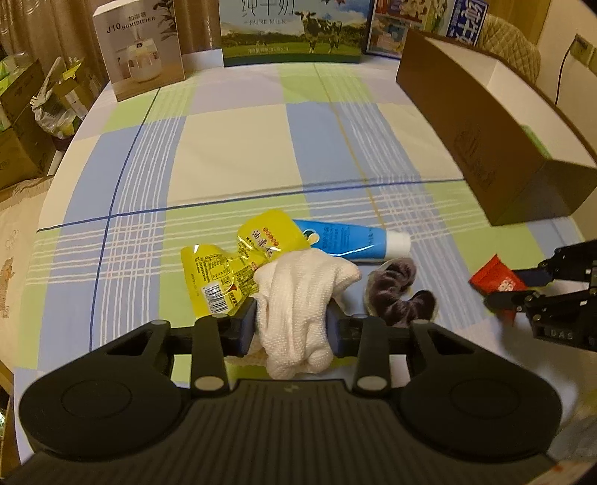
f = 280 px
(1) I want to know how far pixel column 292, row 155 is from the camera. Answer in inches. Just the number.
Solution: 12.5
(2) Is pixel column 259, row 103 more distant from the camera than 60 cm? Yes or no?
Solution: no
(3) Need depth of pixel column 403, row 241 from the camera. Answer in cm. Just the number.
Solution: 22.5
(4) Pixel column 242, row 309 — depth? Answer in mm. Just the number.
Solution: 126
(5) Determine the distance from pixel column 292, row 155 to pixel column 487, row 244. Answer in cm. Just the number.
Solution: 25.1
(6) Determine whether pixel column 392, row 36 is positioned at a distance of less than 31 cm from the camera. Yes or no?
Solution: no
